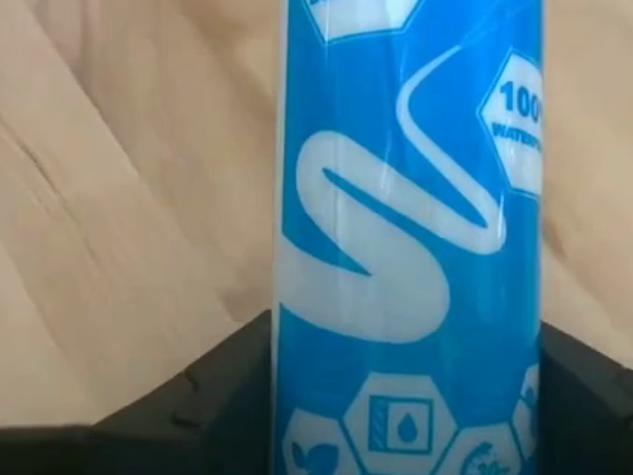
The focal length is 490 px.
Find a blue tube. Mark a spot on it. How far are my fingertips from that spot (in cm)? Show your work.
Where the fingertips would meet: at (387, 328), depth ≈ 10.9 cm
Blue tube: at (412, 107), depth ≈ 7.1 cm
Ahead = object depth - fingertip depth = 7.1 - 10.9 = -3.8 cm
Right of the fingertips ≈ 0.0 cm
Down from the fingertips ≈ -3.9 cm
Straight-line distance = √(ahead² + right² + down²) = √((-3.8)² + 0.0² + (-3.9)²) = 5.4 cm
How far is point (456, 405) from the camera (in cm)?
7.0
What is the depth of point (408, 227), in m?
0.071
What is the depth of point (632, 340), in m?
0.144
